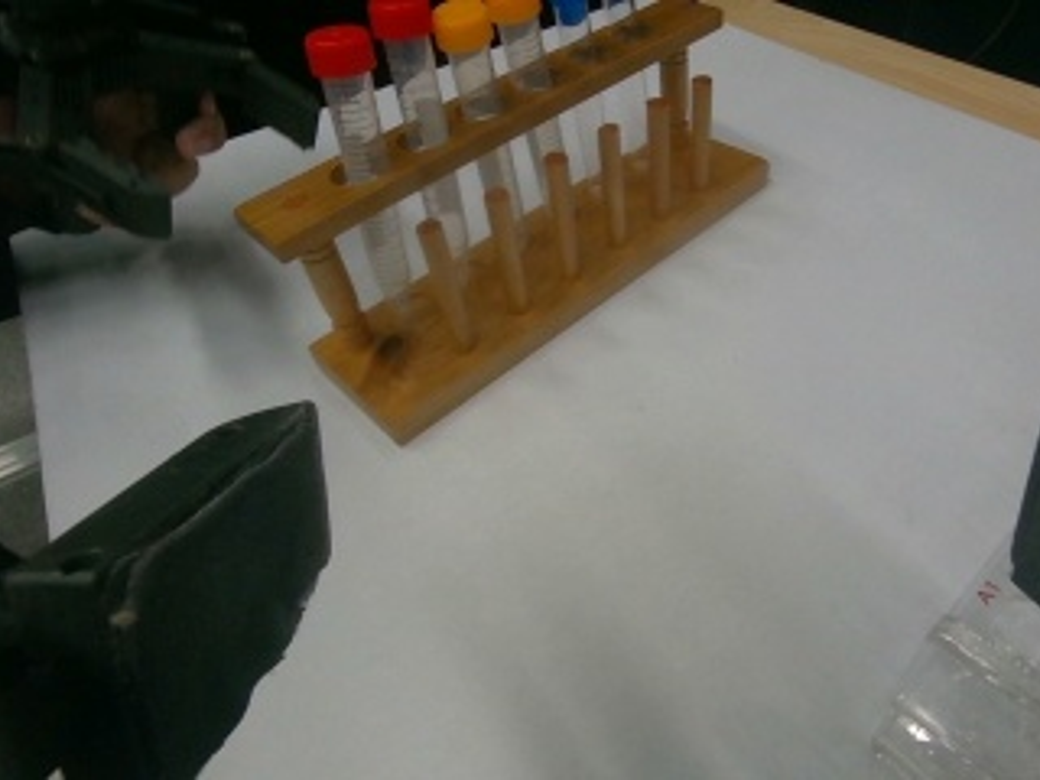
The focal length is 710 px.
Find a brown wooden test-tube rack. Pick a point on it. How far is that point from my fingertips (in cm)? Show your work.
Where the fingertips would meet: pixel (652, 430), depth ≈ 11.2 cm
Brown wooden test-tube rack: pixel (414, 359), depth ≈ 29.2 cm
Ahead = object depth - fingertip depth = 29.2 - 11.2 = 18.0 cm
Right of the fingertips ≈ -8.4 cm
Down from the fingertips ≈ -1.9 cm
Straight-line distance = √(ahead² + right² + down²) = √(18.0² + (-8.4)² + (-1.9)²) = 20.0 cm
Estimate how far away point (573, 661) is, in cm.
21.3
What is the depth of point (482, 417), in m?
0.29
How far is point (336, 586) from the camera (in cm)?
23.8
